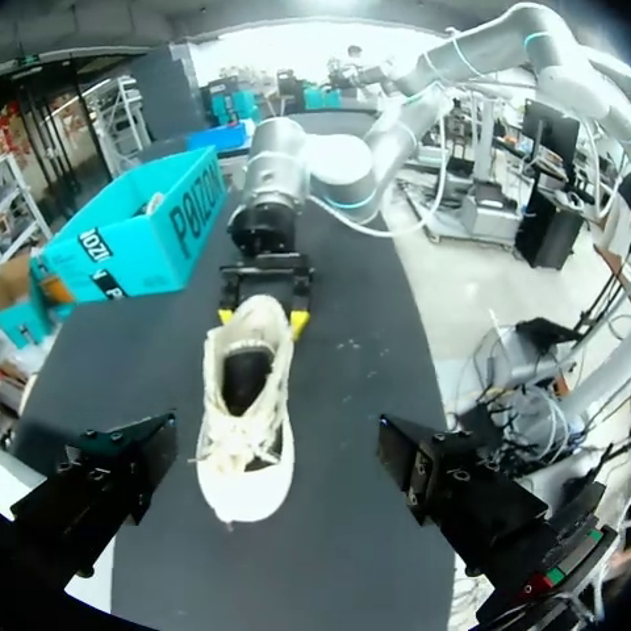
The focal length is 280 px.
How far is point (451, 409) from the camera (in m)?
0.85
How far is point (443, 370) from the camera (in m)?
0.96
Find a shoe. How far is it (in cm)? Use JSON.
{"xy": [246, 441], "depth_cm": 21.9}
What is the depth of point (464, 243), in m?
1.57
